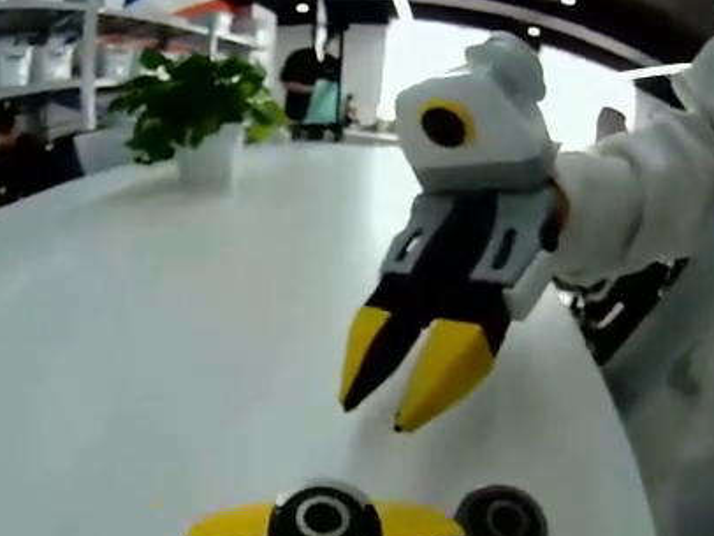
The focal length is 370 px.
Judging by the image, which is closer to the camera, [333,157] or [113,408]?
[113,408]

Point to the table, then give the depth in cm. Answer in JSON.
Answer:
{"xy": [76, 357], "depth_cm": 19.2}

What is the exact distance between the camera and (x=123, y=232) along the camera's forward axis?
1.393 feet

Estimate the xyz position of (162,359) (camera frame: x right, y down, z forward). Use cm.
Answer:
(-12.1, 5.4, 20.5)

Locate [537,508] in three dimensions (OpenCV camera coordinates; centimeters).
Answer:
(7.7, 9.3, 11.6)

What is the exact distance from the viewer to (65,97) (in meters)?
1.81

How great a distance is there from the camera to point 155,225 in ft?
1.49

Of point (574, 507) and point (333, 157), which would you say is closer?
point (574, 507)

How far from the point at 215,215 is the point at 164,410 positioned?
379mm

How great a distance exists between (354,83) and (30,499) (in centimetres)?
541.0

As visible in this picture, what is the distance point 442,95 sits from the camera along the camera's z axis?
0.522 feet

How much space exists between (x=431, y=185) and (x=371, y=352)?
0.332ft

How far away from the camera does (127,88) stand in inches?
22.49

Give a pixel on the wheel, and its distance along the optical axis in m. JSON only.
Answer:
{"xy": [322, 535], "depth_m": 0.101}

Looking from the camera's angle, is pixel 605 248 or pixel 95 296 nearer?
pixel 605 248

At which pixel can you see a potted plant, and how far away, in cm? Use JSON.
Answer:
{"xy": [203, 101], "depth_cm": 59.4}

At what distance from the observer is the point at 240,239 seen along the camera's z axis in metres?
0.41

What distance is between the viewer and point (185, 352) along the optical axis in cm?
21.5

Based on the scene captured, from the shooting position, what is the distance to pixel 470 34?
4.22m

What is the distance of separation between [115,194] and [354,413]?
2.395 feet
